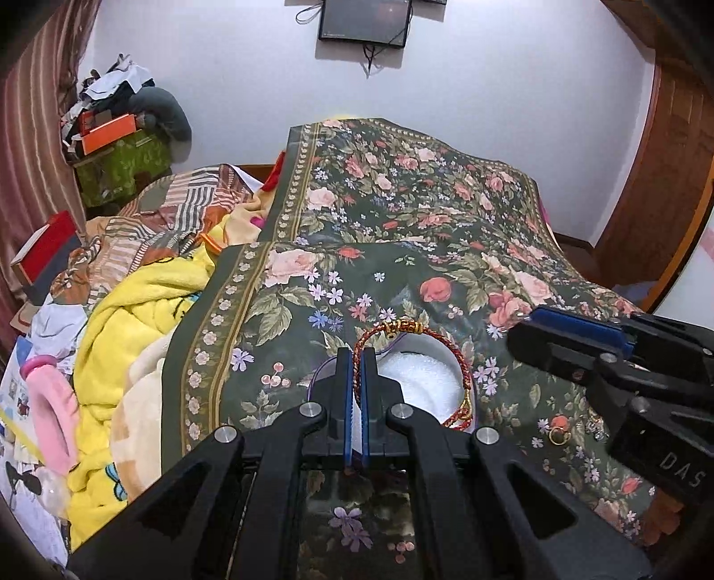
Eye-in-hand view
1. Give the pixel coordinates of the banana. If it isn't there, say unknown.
unknown
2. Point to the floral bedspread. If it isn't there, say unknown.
[401, 201]
